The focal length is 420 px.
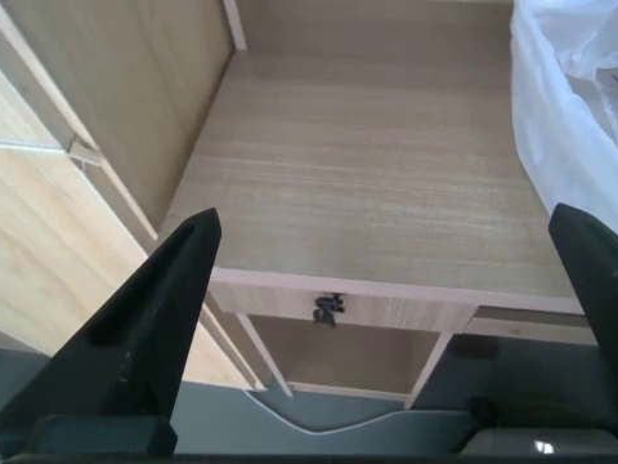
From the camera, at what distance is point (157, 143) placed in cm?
43.9

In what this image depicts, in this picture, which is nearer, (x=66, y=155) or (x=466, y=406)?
(x=66, y=155)

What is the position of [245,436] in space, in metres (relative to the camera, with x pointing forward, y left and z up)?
(0.990, 0.146, -0.471)

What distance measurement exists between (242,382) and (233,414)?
0.494 feet

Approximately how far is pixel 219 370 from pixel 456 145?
24.93 inches

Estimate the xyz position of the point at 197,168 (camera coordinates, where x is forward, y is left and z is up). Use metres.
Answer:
(0.465, 0.117, 0.067)

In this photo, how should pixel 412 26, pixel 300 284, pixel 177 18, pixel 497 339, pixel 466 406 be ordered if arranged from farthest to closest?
pixel 497 339 → pixel 466 406 → pixel 412 26 → pixel 177 18 → pixel 300 284

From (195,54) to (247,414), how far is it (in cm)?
81.6

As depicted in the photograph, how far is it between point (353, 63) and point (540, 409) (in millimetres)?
897

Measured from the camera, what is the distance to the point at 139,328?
8.7 cm

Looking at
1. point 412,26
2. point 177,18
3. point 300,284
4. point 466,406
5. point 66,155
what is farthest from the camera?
point 466,406

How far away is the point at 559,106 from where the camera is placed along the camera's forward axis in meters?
0.342

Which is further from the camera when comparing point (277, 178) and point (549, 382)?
point (549, 382)

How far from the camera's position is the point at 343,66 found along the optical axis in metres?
0.551

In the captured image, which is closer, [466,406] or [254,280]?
[254,280]

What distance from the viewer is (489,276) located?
36.9 centimetres

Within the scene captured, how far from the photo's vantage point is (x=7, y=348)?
1096mm

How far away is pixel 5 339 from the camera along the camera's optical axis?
38.81 inches

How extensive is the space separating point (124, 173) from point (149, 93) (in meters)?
0.084

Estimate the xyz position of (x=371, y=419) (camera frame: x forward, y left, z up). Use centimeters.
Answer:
(98.4, -14.6, -43.9)

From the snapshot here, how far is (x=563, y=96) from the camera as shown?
0.340 meters

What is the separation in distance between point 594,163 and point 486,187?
0.116 meters

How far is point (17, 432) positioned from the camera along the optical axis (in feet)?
0.228
